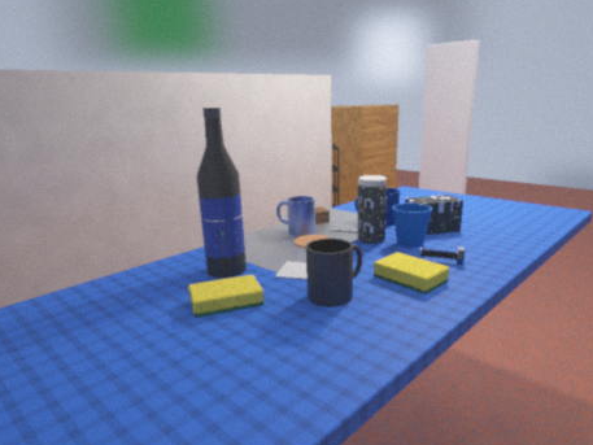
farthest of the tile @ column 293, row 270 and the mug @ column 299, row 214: the mug
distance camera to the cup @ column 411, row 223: 0.90 m
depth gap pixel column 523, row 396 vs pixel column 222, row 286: 0.73 m
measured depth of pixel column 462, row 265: 0.82 m
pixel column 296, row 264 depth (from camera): 0.85 m
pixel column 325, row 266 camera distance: 0.65 m
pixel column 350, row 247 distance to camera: 0.67 m
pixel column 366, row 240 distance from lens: 0.95 m
